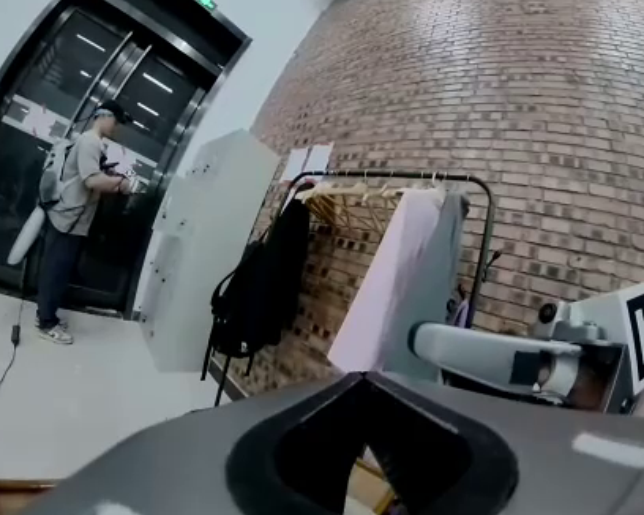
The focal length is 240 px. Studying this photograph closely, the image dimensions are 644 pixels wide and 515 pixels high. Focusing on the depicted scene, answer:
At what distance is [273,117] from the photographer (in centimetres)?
214.2

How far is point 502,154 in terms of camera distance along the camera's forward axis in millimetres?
799

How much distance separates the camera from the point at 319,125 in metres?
1.635

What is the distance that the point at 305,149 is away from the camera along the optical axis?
5.430 feet

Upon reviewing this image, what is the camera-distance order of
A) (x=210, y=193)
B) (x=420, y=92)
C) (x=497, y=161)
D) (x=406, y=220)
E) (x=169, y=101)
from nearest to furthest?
(x=406, y=220) < (x=497, y=161) < (x=420, y=92) < (x=210, y=193) < (x=169, y=101)

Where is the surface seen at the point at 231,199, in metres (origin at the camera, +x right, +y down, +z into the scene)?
(-0.630, -0.395, 1.596)

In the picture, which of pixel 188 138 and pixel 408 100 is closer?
pixel 408 100

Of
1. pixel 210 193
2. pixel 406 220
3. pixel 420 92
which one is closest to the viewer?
pixel 406 220

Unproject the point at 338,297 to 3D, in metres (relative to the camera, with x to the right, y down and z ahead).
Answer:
(0.080, 0.200, 1.158)

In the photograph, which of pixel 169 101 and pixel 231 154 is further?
pixel 169 101

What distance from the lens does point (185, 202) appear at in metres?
1.566

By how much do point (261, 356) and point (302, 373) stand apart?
13.54 inches

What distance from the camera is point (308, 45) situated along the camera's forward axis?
2.300 metres

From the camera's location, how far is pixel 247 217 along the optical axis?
169.7cm

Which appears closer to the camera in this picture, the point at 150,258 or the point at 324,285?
the point at 324,285

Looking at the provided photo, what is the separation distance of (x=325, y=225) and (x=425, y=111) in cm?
84.8

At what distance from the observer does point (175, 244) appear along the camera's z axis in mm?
1629

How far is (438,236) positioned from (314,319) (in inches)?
34.21

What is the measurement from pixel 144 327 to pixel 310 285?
1.531 meters

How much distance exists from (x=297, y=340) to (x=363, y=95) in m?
1.628

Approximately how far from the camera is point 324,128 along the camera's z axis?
1.592 metres

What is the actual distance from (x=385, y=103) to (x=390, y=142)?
13.45 inches

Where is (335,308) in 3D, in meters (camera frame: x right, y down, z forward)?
(0.063, 0.254, 1.152)
